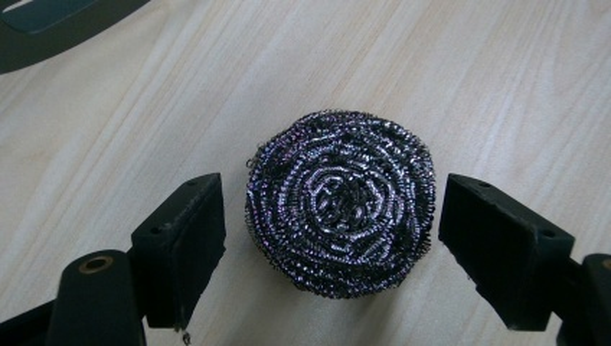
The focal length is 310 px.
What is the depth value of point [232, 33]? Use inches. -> I'd estimate 5.4 inches.
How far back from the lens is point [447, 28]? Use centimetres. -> I'd say 13.9 centimetres.
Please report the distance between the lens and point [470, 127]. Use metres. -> Approximately 0.132 metres.
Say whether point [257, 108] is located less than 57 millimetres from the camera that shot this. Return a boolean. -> False
